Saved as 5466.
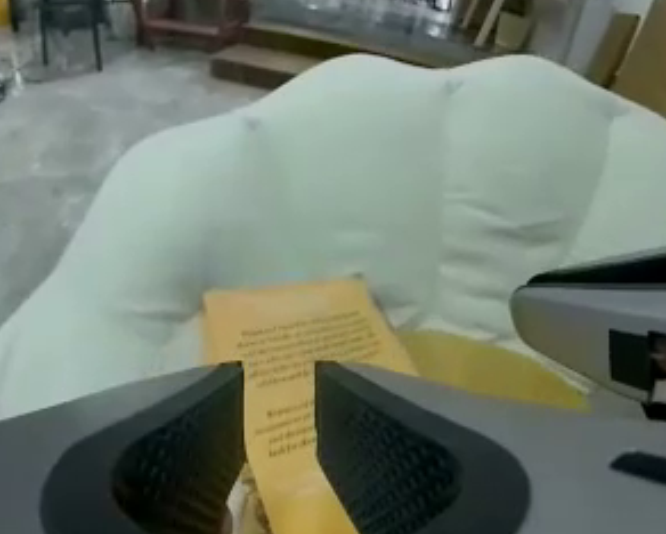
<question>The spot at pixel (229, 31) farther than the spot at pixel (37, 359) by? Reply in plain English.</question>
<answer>The depth of the spot at pixel (229, 31) exceeds that of the spot at pixel (37, 359) by 1.341 meters.</answer>
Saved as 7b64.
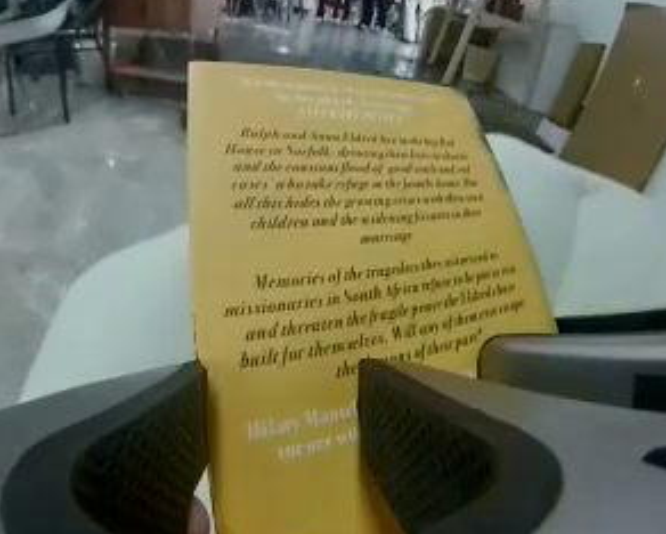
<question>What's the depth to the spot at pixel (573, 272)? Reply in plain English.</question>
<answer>Measured from the camera, the spot at pixel (573, 272) is 0.410 meters away.</answer>
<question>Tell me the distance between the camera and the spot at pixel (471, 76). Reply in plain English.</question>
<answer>Seen from the camera, the spot at pixel (471, 76) lies at a depth of 2.377 meters.</answer>
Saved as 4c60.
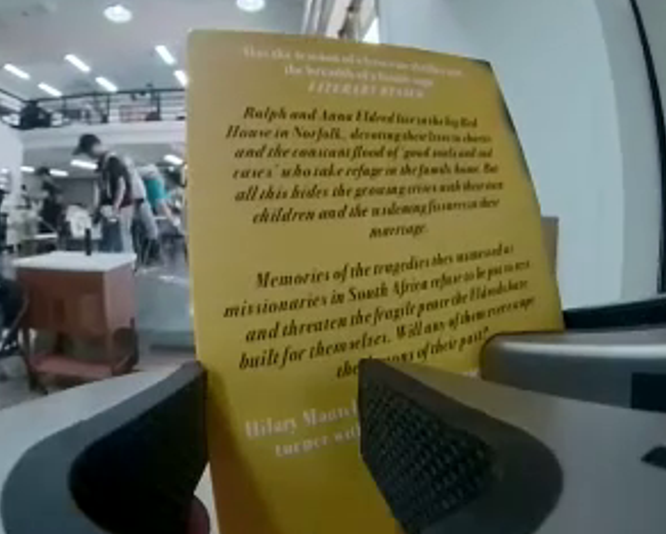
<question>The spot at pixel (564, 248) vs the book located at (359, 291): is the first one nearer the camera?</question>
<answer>no</answer>
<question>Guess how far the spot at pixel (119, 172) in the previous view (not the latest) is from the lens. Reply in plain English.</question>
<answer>The z-distance from the camera to the spot at pixel (119, 172) in the previous view (not the latest) is 1.040 meters.</answer>
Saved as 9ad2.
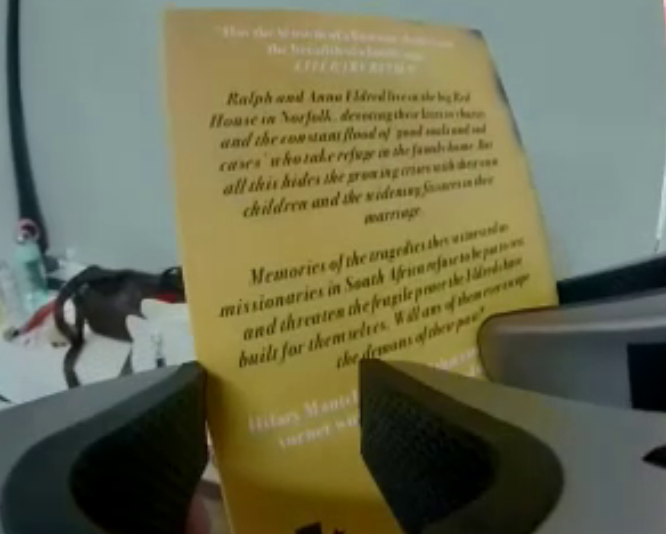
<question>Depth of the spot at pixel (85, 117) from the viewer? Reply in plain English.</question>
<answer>In camera coordinates, the spot at pixel (85, 117) has a depth of 0.715 meters.</answer>
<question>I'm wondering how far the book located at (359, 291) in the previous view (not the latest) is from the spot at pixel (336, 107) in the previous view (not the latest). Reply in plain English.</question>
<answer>The distance of the spot at pixel (336, 107) in the previous view (not the latest) from the book located at (359, 291) in the previous view (not the latest) is about 0.062 meters.</answer>
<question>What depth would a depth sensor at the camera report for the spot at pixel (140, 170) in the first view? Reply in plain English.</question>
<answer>The spot at pixel (140, 170) in the first view appears at a camera distance of 0.271 meters.</answer>
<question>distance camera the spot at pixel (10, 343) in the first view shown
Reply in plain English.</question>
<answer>The spot at pixel (10, 343) in the first view shown appears at a camera distance of 0.201 meters.</answer>
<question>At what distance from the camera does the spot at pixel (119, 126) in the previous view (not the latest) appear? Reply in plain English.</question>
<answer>The spot at pixel (119, 126) in the previous view (not the latest) is at a depth of 4.563 meters.</answer>
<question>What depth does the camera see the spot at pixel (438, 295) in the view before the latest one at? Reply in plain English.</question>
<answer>Along the camera's viewing axis, the spot at pixel (438, 295) in the view before the latest one is 0.123 meters out.</answer>
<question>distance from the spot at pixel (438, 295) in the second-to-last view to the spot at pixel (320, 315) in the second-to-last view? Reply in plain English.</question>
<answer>Measured point to point, the spot at pixel (438, 295) in the second-to-last view and the spot at pixel (320, 315) in the second-to-last view are 0.043 meters apart.</answer>
